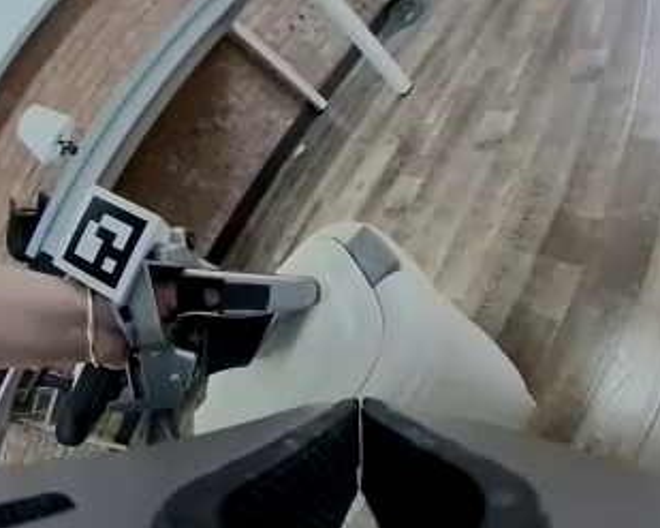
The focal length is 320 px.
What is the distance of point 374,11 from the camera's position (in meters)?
1.757

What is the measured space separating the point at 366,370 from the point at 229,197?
1640mm

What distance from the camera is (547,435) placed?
40.2 centimetres

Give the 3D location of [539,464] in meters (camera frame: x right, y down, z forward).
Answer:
(0.050, 0.051, 0.063)

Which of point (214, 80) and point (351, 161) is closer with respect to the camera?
point (351, 161)

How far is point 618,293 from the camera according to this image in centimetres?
40.2

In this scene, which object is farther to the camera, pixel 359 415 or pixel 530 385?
pixel 530 385

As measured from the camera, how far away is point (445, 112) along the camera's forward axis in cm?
93.8

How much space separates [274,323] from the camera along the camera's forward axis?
26.6 centimetres

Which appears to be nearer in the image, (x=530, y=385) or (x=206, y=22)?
(x=530, y=385)

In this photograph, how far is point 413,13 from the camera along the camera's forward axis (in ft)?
5.072

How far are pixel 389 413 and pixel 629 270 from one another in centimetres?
55.4

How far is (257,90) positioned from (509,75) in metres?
1.296

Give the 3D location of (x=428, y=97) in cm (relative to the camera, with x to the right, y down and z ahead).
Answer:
(35.2, -60.9, 104.9)

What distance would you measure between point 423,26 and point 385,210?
120.4cm

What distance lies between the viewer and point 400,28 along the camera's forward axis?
157.7 centimetres

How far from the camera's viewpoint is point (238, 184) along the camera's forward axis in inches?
66.67

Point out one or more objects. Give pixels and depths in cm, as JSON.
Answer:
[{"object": "bin", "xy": [398, 334], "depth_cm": 21.9}]
